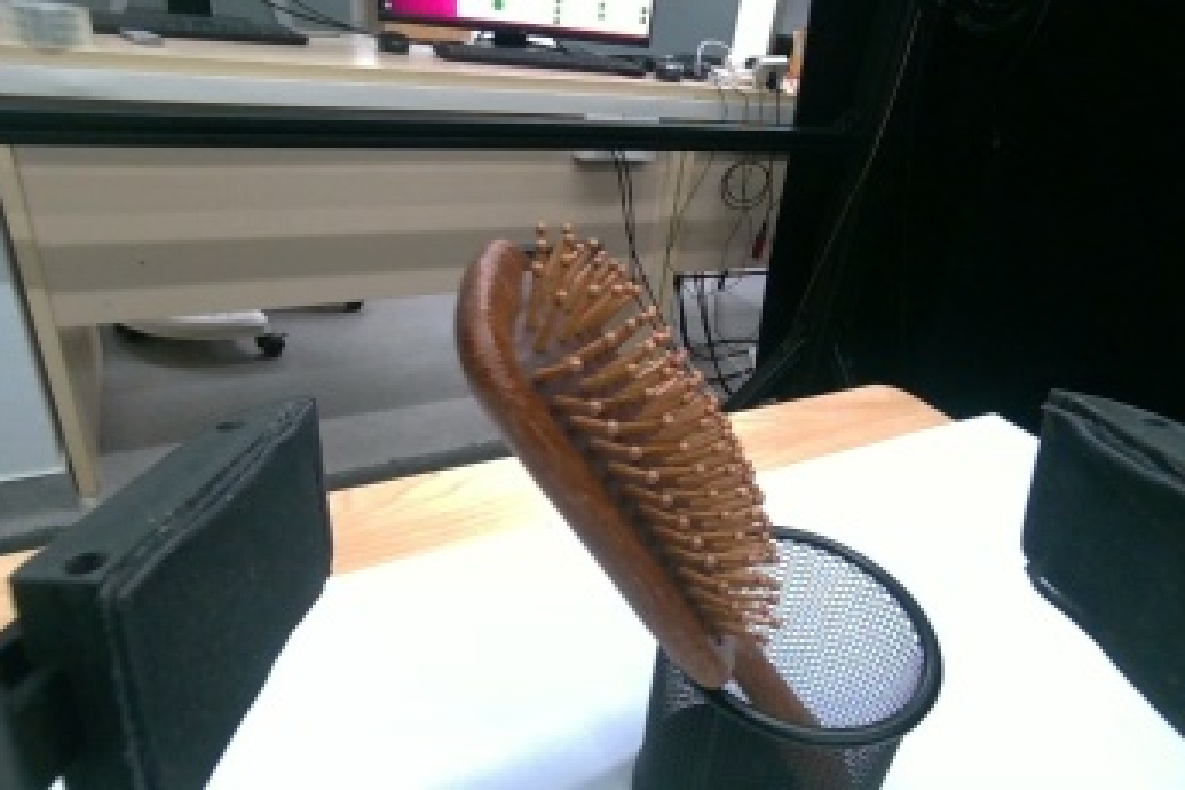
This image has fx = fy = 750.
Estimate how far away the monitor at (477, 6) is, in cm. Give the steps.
Real size ≈ 59.4 cm
Edges: (379, 6), (650, 6)
Size in pixels = 650 − 379 = 271 px
Depth = focal length × real size / size in pixels = 750 × 59.4 / 271 = 164.4 cm
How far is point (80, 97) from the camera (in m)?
1.01
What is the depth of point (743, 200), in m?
1.67
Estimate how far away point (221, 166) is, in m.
1.18
